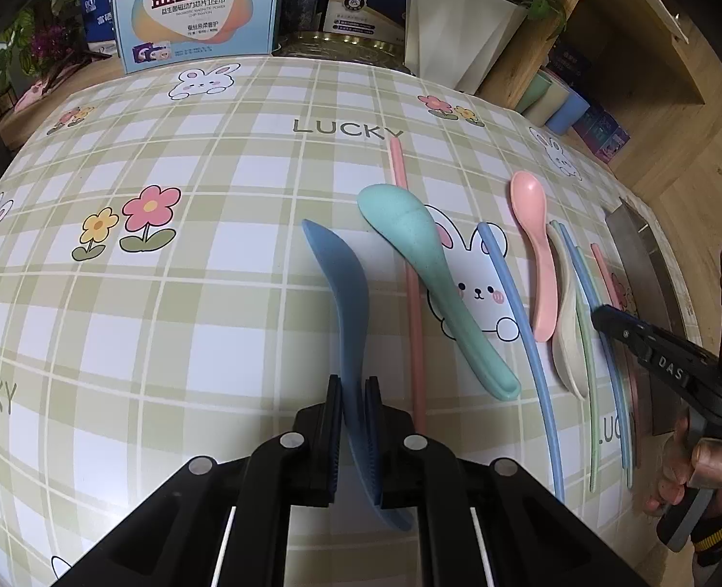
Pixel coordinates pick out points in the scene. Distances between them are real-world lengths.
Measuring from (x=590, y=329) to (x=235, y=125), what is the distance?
328mm

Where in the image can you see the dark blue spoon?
(340, 296)

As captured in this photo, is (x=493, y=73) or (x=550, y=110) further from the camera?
(x=550, y=110)

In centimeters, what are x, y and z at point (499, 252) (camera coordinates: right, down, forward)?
(9.3, -2.8, 18.3)

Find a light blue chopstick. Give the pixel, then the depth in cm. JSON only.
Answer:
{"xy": [521, 325], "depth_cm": 16.7}

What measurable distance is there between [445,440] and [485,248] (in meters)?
0.13

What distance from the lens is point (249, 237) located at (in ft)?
0.50

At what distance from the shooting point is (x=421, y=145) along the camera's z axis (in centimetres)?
23.0

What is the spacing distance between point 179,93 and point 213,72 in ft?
0.20

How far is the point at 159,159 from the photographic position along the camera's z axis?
16.6 centimetres

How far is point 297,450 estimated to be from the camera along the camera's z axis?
0.221 feet

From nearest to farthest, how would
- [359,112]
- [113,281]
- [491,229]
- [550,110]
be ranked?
[113,281]
[491,229]
[359,112]
[550,110]

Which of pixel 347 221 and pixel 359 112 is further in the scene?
pixel 359 112

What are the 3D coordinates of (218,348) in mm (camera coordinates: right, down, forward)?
(-66, 25, 124)

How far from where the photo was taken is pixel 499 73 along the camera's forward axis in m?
0.33

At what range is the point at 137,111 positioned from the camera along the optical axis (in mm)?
189

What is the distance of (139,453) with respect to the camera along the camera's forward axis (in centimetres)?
9.2

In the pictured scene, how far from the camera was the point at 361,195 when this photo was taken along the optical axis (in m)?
0.17

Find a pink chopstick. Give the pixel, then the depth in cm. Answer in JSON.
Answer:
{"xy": [413, 296], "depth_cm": 15.9}

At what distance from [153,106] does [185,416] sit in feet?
0.94
